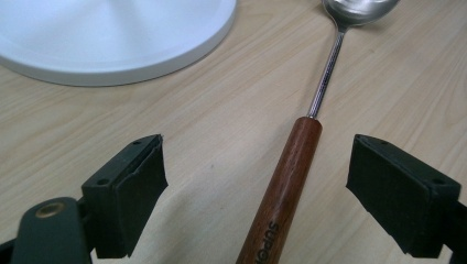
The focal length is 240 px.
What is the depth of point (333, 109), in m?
0.172
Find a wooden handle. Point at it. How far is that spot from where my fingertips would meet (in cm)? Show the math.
Where the fingertips would meet: pixel (254, 148), depth ≈ 11.4 cm
Wooden handle: pixel (264, 241), depth ≈ 11.1 cm
Forward = object depth - fingertip depth = 11.1 - 11.4 = -0.3 cm
Right of the fingertips ≈ 0.5 cm
Down from the fingertips ≈ 4.3 cm
Straight-line distance = √(forward² + right² + down²) = √((-0.3)² + 0.5² + 4.3²) = 4.3 cm
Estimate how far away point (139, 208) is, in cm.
7.1
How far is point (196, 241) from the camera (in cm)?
12.1
